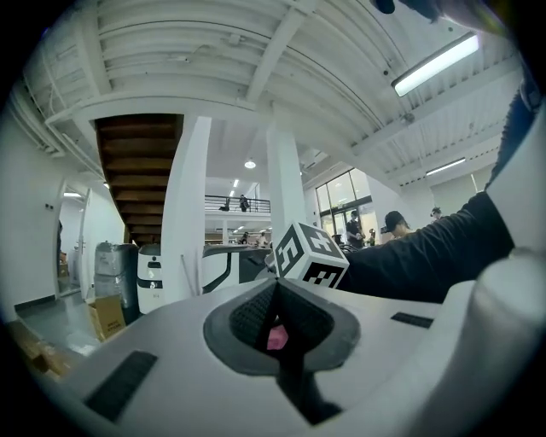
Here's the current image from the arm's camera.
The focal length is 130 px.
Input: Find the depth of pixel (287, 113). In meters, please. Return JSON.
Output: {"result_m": 1.306}
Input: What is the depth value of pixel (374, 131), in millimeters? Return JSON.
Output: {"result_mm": 1585}
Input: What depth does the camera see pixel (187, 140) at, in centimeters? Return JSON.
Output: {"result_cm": 96.7}
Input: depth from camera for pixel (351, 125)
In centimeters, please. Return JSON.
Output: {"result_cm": 154.5}
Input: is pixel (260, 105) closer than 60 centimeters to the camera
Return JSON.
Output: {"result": false}
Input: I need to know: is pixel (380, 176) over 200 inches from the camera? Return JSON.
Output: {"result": false}
